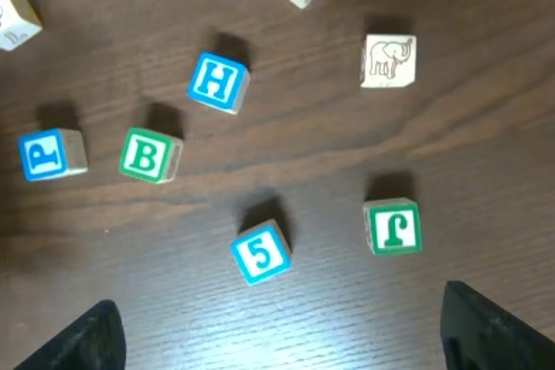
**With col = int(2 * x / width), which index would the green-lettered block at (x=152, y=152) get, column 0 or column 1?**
Column 0

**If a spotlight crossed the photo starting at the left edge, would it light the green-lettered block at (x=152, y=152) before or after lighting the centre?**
Before

